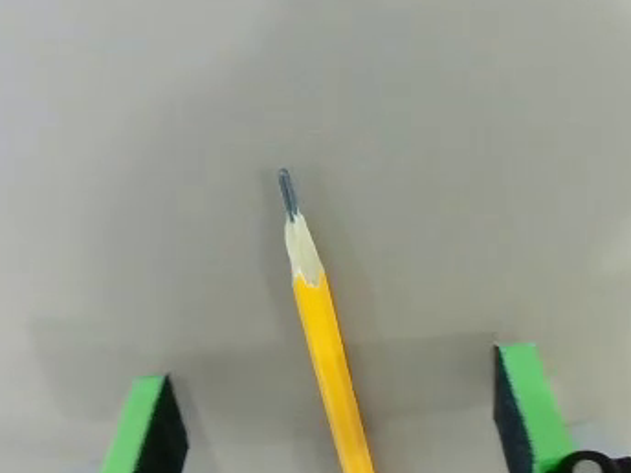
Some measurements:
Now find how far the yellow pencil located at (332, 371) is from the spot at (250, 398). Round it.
about 0.03 metres
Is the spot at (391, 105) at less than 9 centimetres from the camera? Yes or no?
no
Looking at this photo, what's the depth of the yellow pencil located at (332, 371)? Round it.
about 0.15 metres
